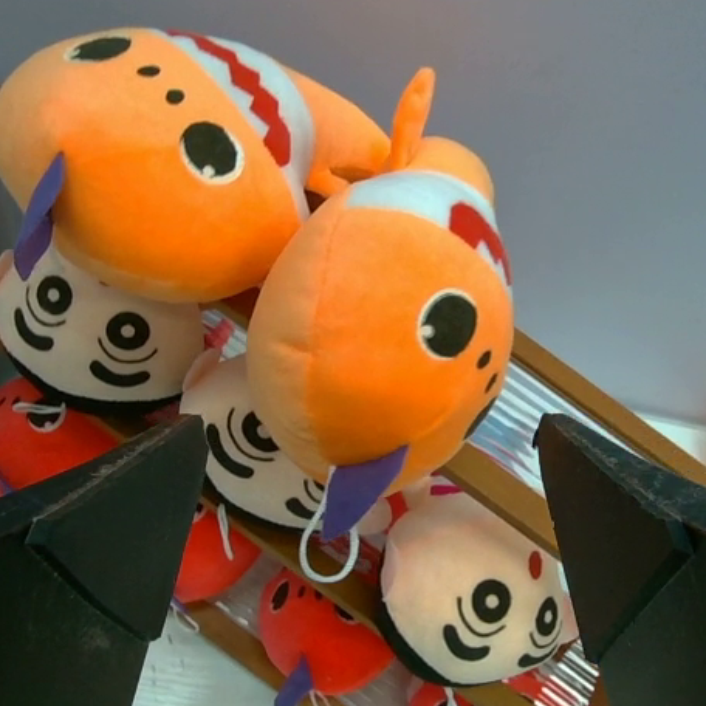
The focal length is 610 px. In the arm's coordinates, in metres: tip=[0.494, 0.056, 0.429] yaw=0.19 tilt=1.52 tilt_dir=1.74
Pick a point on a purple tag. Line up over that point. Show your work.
Purple tag: at (37, 223)
Spot straight below the gripper: (316, 507)
Offset right in the picture ≈ -0.101 m
Offset up in the picture ≈ 0.069 m
Picture right, in the arm's axes = (cos(yaw), sin(yaw)) = (cos(0.19), sin(0.19)) = (0.982, 0.189)
Picture up, in the arm's axes = (-sin(yaw), cos(yaw)) = (-0.189, 0.982)
Move = offset right × picture right + offset up × picture up = -0.101 × (0.982, 0.189) + 0.069 × (-0.189, 0.982) = (-0.112, 0.049) m
Goal = tip + move = (0.494, 0.056) + (-0.112, 0.049) = (0.382, 0.105) m
Length of the move = √((-0.112)² + 0.049²) = 0.122 m
Lined up to begin with (within 0.02 m)? 0.122 ≥ 0.02, so no
